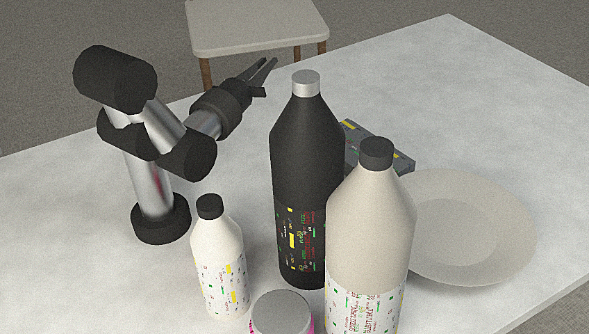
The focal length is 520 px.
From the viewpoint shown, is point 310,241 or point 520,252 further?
point 520,252

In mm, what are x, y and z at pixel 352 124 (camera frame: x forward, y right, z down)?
(947, 105, -78)

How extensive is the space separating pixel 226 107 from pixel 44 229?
0.35 m

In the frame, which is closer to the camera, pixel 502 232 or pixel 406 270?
pixel 406 270

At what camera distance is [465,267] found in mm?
729

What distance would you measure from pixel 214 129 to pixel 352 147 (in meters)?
0.27

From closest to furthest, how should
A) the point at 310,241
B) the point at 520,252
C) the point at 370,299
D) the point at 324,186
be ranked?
1. the point at 370,299
2. the point at 324,186
3. the point at 310,241
4. the point at 520,252

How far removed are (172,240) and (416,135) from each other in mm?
479

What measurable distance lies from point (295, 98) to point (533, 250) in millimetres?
419

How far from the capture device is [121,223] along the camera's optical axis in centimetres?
82.1

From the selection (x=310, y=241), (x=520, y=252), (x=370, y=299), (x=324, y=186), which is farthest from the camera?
(x=520, y=252)

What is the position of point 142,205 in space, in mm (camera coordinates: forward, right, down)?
(757, -222, 56)

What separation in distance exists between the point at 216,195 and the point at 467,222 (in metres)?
0.41

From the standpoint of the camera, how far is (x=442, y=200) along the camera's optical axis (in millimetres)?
832

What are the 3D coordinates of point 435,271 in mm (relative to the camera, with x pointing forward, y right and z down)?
(716, 194, 143)

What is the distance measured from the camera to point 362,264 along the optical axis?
49.3cm

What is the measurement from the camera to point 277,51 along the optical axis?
2506mm

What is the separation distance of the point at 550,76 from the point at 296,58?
3.846 ft

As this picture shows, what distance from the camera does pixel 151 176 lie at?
2.356ft

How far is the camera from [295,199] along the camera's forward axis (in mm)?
604

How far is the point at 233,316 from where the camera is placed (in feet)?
2.23

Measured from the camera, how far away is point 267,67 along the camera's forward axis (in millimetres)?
867
